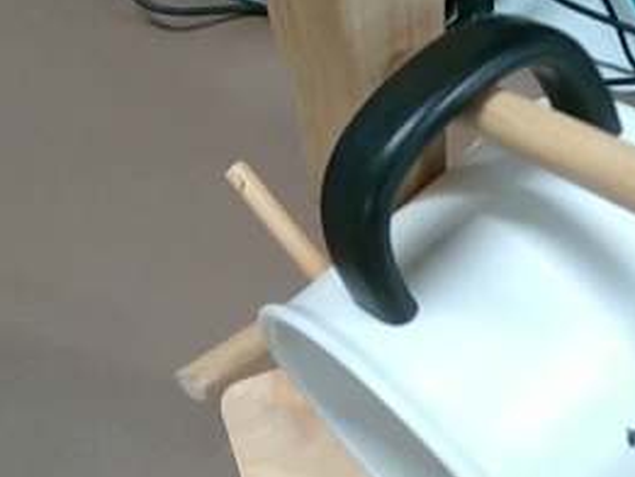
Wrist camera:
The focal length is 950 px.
Prompt: How much distance separates the camera from point (100, 239) in cm? Round it. Leave out the unit.
Response: 55

Prompt: Calculate the distance from point (100, 239) to point (563, 40). (Unit: cm) Round it. Leave out the unit.
Response: 41

Prompt: Find which of point (563, 40) and point (69, 371) lies farther from the camera.
Response: point (69, 371)

Prompt: At what distance from the camera does point (310, 132) appear in cm? Round it. Leave out the unit.
Response: 22

